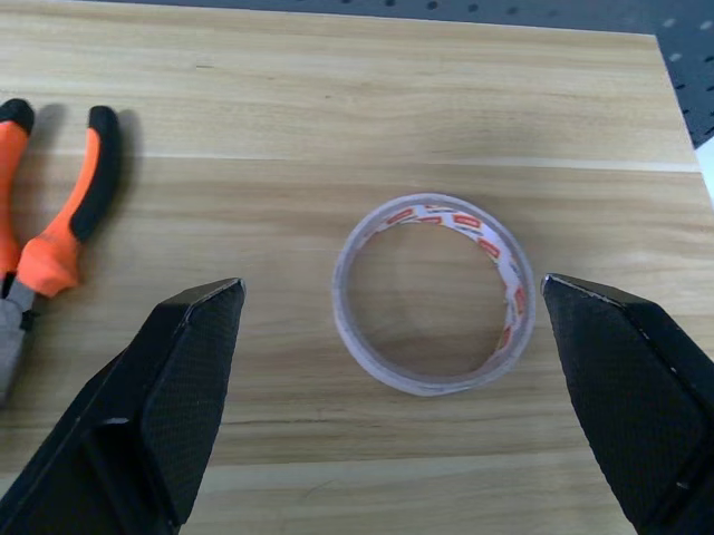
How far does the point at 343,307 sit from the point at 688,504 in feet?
0.410

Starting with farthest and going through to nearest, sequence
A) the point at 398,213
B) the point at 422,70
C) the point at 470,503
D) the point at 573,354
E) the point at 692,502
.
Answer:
1. the point at 422,70
2. the point at 398,213
3. the point at 470,503
4. the point at 573,354
5. the point at 692,502

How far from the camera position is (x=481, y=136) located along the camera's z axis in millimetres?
235

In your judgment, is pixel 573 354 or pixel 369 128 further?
pixel 369 128

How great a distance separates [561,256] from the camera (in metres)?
0.212

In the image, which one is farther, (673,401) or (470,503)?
(470,503)

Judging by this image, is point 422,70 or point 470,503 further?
point 422,70

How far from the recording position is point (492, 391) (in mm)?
183

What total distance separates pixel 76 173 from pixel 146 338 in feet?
0.564

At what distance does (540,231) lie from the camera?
216 mm

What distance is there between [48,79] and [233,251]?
5.39 inches

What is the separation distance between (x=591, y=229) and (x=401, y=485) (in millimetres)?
153

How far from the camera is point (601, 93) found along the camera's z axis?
0.255 metres

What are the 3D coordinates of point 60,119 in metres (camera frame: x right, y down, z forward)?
(-0.141, -0.070, 0.213)

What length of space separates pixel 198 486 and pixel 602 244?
213mm

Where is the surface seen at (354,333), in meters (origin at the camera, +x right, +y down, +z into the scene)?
(0.001, 0.027, 0.173)

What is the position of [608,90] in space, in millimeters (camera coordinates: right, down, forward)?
(151, -102, 257)

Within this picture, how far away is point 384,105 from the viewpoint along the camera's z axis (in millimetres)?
236

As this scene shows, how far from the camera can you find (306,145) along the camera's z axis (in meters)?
0.221

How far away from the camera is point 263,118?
22.5cm

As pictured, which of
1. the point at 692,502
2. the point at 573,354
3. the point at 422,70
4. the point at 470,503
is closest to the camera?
the point at 692,502

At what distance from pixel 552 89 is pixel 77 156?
0.255m

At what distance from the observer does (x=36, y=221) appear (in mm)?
190
